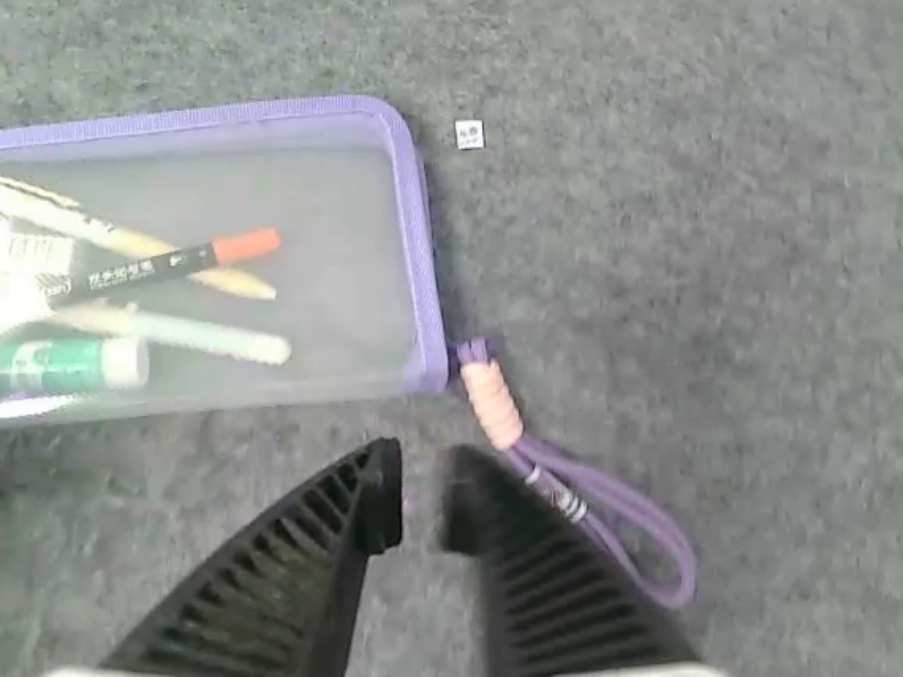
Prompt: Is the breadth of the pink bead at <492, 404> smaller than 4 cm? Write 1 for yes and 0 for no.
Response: 1

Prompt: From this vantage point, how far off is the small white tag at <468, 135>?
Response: 33 cm

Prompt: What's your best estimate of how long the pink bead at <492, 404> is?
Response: 4 cm

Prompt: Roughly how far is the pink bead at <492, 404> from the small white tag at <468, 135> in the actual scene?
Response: 13 cm

